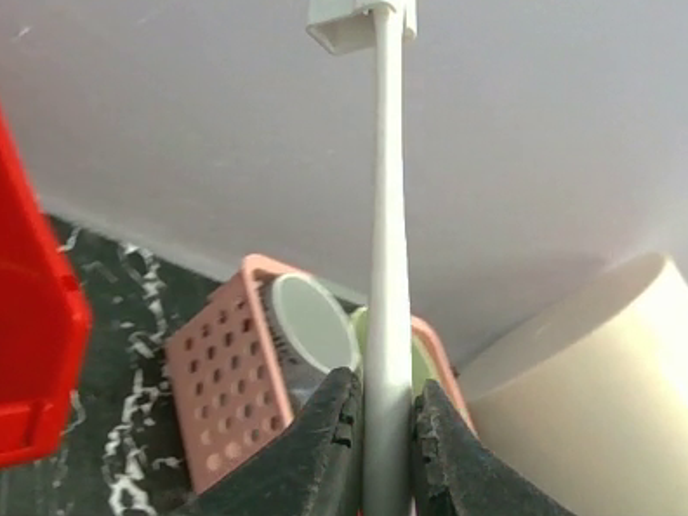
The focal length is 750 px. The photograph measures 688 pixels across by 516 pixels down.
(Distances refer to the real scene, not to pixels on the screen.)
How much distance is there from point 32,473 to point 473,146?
1.150 feet

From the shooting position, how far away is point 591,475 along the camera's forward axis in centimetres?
56.0

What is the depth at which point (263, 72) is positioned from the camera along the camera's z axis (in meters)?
0.436

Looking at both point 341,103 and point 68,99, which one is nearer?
point 68,99

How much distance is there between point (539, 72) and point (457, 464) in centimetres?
44.2

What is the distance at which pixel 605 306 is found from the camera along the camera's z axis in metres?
0.594

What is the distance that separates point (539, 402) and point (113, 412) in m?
0.318

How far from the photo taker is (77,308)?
1.041 ft

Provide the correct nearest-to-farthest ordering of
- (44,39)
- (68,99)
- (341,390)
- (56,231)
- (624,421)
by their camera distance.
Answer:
1. (341,390)
2. (44,39)
3. (68,99)
4. (56,231)
5. (624,421)

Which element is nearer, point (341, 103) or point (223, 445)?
point (223, 445)

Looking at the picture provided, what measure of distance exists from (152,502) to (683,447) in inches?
15.10

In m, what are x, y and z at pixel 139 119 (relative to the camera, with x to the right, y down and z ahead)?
(-0.113, -0.077, 0.436)

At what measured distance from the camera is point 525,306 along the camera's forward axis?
0.742m

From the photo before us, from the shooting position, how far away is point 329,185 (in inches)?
20.79

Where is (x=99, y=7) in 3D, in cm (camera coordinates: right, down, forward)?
(-11.7, -12.0, 37.8)

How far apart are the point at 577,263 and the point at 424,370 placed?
0.243 m

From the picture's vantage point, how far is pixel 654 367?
0.543 meters

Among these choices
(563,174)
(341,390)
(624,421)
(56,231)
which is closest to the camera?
(341,390)

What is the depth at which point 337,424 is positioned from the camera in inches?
4.40

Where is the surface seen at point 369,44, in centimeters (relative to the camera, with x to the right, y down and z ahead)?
(0.6, -4.8, 17.3)

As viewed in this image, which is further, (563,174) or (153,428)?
(563,174)

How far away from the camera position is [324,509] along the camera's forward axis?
3.22 inches

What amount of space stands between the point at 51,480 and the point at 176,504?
0.237ft
